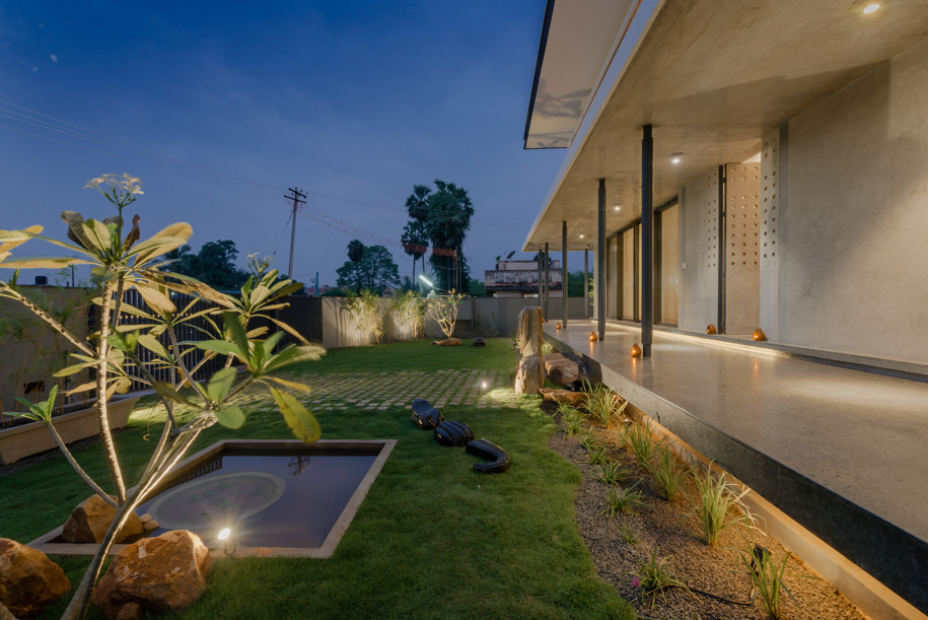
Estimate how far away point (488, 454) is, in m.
3.01
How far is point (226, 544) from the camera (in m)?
2.19
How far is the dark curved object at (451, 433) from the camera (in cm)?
343.8
